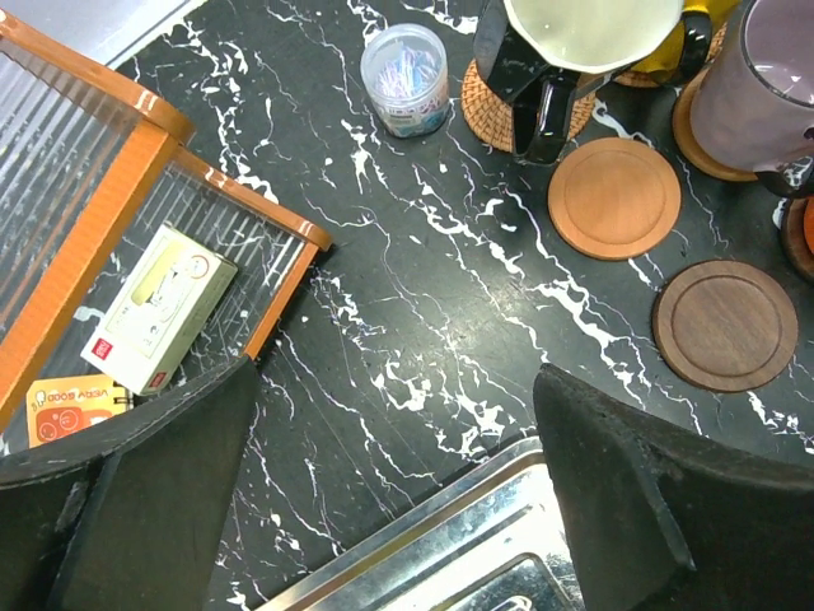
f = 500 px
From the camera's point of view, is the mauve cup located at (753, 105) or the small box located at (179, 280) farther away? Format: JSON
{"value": "small box"}
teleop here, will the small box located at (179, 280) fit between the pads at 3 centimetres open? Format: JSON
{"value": false}
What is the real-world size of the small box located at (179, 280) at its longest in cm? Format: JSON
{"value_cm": 11.0}
